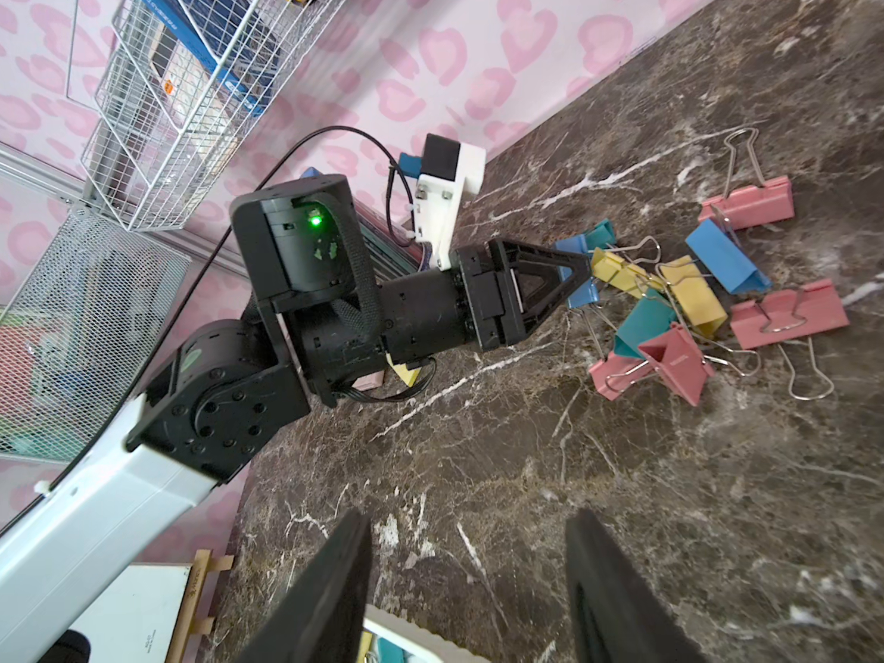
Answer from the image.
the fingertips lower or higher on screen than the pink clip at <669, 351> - lower
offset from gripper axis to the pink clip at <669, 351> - 12 cm to the right, then 4 cm down
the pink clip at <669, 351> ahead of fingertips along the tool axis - 14 cm
